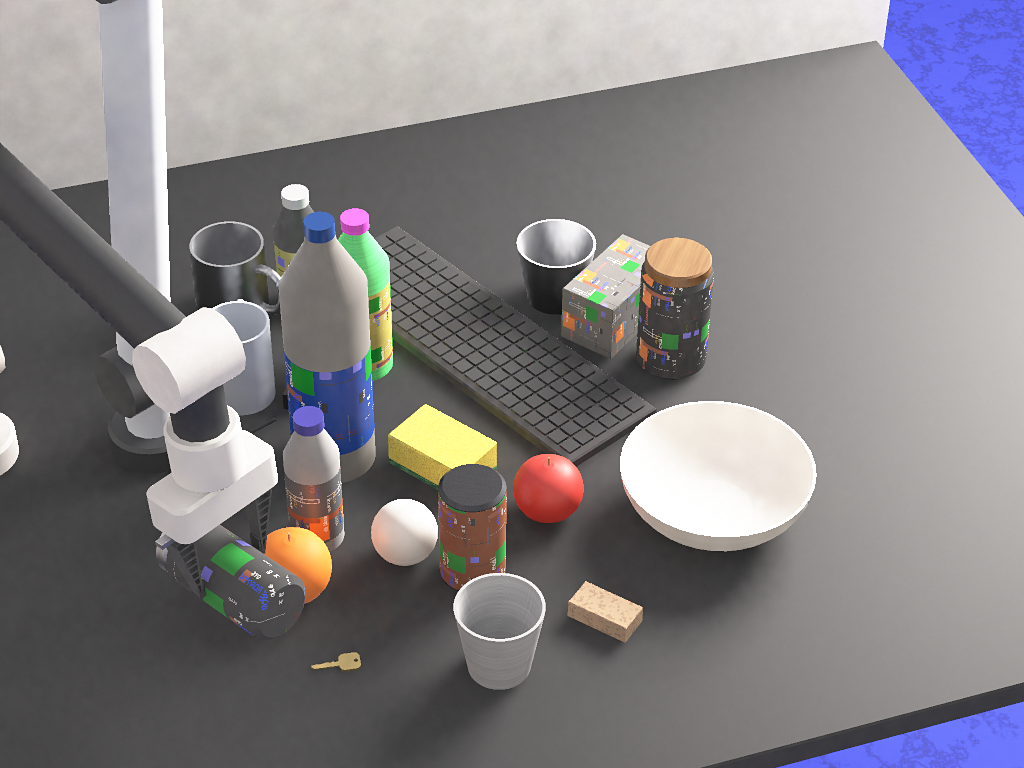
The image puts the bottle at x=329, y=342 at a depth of 2.12 m.
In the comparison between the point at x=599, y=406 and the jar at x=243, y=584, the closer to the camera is the jar at x=243, y=584.
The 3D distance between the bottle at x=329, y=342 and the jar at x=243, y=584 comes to 0.31 m.
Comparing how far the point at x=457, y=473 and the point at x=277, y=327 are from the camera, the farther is the point at x=277, y=327.
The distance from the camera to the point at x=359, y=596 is 2.13 m.
